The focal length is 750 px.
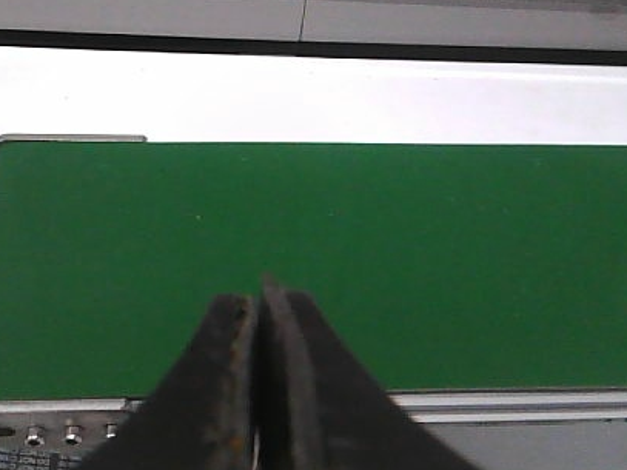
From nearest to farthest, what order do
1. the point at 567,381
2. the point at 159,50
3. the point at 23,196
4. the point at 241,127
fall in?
1. the point at 567,381
2. the point at 23,196
3. the point at 241,127
4. the point at 159,50

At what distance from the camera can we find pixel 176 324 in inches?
12.35

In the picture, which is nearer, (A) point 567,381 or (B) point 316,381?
(B) point 316,381

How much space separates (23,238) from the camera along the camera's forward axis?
1.100ft

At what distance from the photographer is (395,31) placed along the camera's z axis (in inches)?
22.81

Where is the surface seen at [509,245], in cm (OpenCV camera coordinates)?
(9.2, 0.5, 36.7)

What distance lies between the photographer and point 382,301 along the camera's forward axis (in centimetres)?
33.5

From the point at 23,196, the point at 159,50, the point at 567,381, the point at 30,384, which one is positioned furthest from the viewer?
the point at 159,50

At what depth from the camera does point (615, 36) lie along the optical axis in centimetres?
60.3

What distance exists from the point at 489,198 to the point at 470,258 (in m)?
0.044

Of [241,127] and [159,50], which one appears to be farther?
[159,50]

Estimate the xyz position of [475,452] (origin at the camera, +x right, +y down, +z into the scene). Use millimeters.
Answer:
(74, 100, 369)

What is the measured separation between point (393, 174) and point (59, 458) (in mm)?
208

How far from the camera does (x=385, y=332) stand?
0.325 m

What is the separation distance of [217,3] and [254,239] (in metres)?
0.260

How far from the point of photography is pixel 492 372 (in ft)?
1.042

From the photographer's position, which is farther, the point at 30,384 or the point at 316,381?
the point at 30,384

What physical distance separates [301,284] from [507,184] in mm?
131

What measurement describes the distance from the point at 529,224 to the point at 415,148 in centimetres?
7.1

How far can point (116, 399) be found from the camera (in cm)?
28.6

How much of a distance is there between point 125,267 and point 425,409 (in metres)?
0.139

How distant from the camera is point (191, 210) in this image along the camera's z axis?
0.359 metres

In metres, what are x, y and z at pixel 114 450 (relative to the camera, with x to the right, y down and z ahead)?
(-0.019, 0.021, 0.074)
